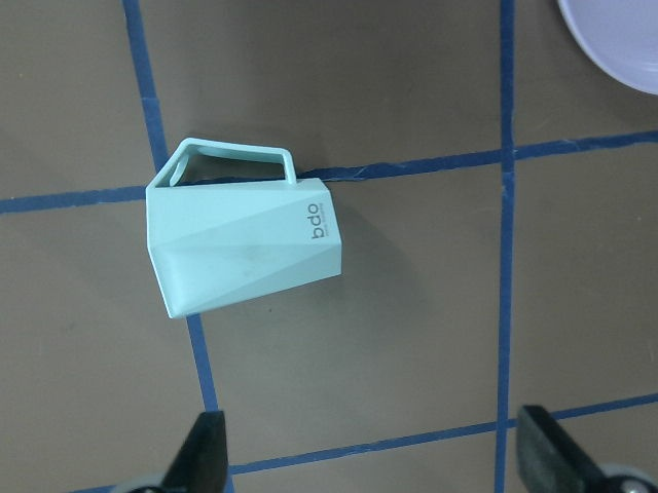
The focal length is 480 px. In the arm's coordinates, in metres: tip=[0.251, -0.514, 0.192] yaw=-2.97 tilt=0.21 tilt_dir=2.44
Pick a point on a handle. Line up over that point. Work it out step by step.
Handle: at (190, 146)
Spot straight below the gripper: (322, 280)
Error right in the picture ≈ -0.077 m
Error up in the picture ≈ 0.082 m
Picture right, in the arm's axes = (cos(yaw), sin(yaw)) = (cos(-2.97), sin(-2.97)) = (-0.985, -0.171)
Picture up, in the arm's axes = (-sin(yaw), cos(yaw)) = (0.171, -0.985)
Move = error right * picture right + error up * picture up = -0.077 * (-0.985, -0.171) + 0.082 * (0.171, -0.985) = (0.090, -0.068) m
Target = tip + move = (0.251, -0.514) + (0.090, -0.068) = (0.341, -0.582) m
Length of the move = sqrt(0.090^2 + (-0.068)^2) = 0.113 m
Lined up already (within 0.02 m)? 0.113 >= 0.02, so no
